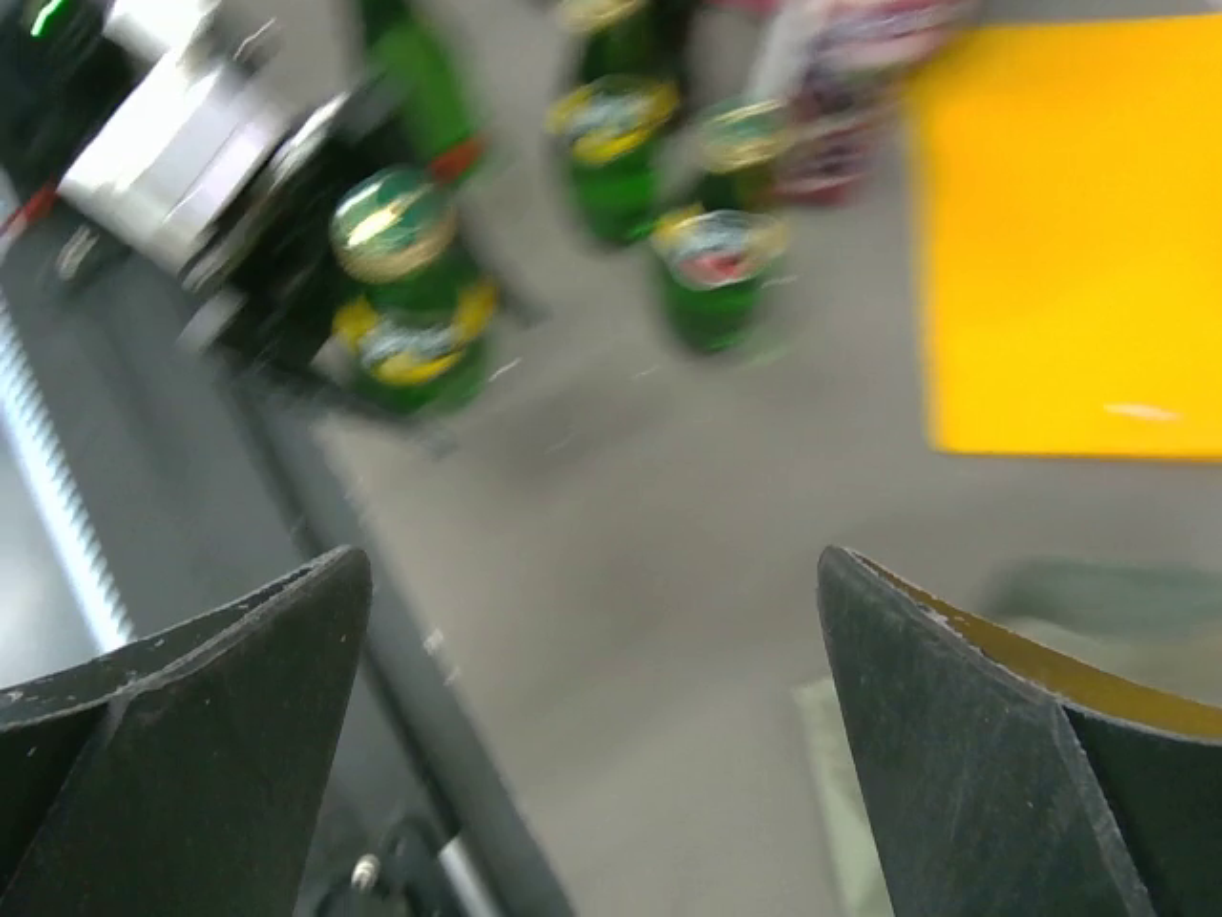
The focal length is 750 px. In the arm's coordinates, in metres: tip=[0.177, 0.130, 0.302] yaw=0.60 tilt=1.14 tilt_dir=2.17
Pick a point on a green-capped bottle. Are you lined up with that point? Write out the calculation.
Green-capped bottle: pixel (718, 256)
Where the gripper would land if it went straight down: (606, 635)
Offset right in the image ≈ 0.056 m
Offset up in the image ≈ 0.174 m
Image right, in the arm's axes = (cos(yaw), sin(yaw)) = (cos(0.60), sin(0.60)) = (0.825, 0.565)
Image up, in the arm's axes = (-sin(yaw), cos(yaw)) = (-0.565, 0.825)
Move = offset right · image right + offset up · image up = 0.056 · (0.825, 0.565) + 0.174 · (-0.565, 0.825) = (-0.052, 0.175) m
New position = tip + move = (0.177, 0.130) + (-0.052, 0.175) = (0.125, 0.305) m
Length of the move = √((-0.052)² + 0.175²) = 0.183 m
Lined up (within 0.02 m)? 0.183 ≥ 0.02, so no
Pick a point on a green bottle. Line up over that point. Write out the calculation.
Green bottle: pixel (413, 329)
Where the gripper would land if it went straight down: (606, 635)
Offset right in the image ≈ -0.070 m
Offset up in the image ≈ 0.102 m
Image right, in the arm's axes = (cos(yaw), sin(yaw)) = (cos(0.60), sin(0.60)) = (0.825, 0.565)
Image up, in the arm's axes = (-sin(yaw), cos(yaw)) = (-0.565, 0.825)
Move = offset right · image right + offset up · image up = -0.070 · (0.825, 0.565) + 0.102 · (-0.565, 0.825) = (-0.115, 0.045) m
New position = tip + move = (0.177, 0.130) + (-0.115, 0.045) = (0.062, 0.175) m
Length of the move = √((-0.115)² + 0.045²) = 0.123 m
Lined up already (within 0.02 m)? 0.123 ≥ 0.02, so no
